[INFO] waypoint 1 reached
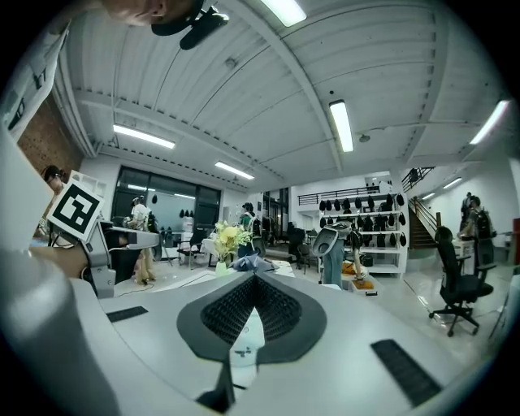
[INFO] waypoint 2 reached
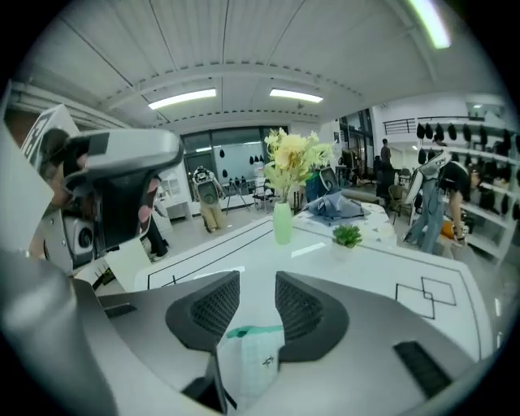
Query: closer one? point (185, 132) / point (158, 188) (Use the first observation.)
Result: The closer one is point (185, 132).
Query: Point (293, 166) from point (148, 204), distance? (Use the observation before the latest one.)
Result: Just about 4.28 m.
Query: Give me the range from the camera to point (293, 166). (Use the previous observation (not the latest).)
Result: The camera is 3.28 m from point (293, 166).
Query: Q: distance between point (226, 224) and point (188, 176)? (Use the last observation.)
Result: They're about 2.01 m apart.
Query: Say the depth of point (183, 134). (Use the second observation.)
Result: Close to 2.97 m.
